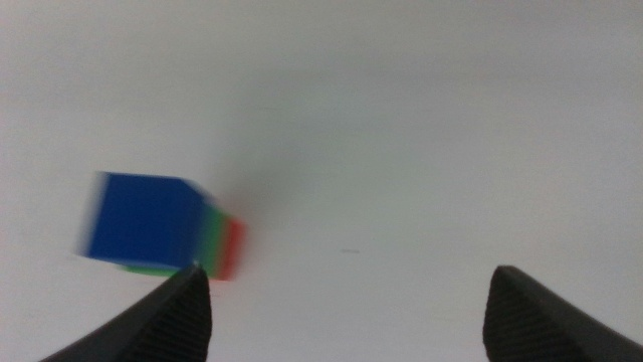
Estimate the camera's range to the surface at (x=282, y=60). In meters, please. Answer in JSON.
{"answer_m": 0.447}

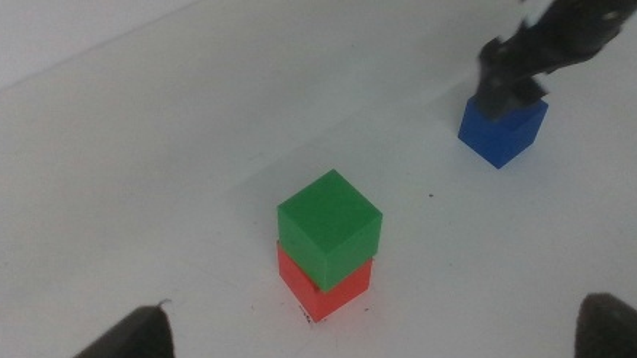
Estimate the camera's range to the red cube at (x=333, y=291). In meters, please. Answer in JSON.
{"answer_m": 0.468}

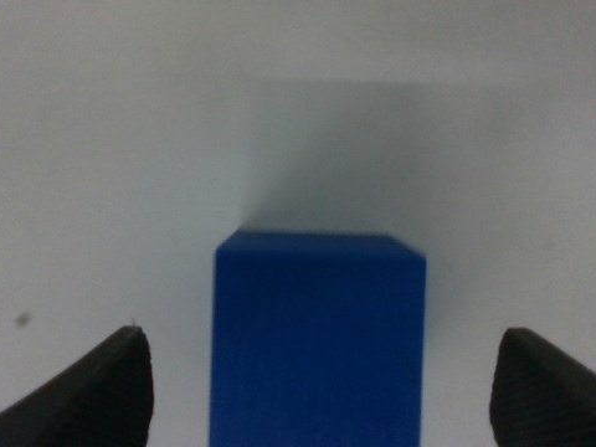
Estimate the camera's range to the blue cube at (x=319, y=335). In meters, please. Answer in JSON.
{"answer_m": 0.125}

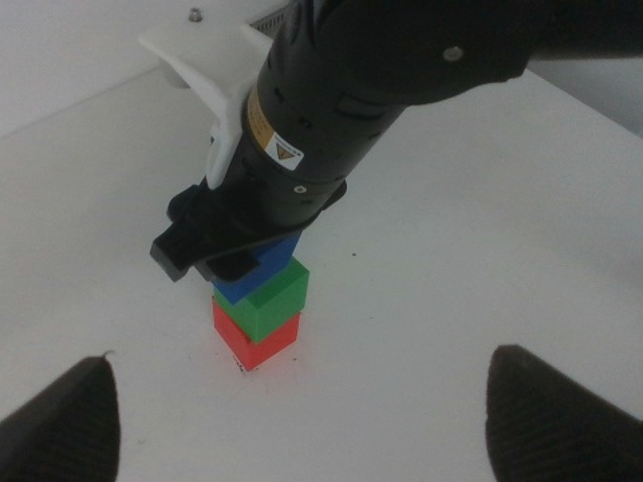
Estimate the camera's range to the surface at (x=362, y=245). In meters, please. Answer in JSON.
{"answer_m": 0.572}

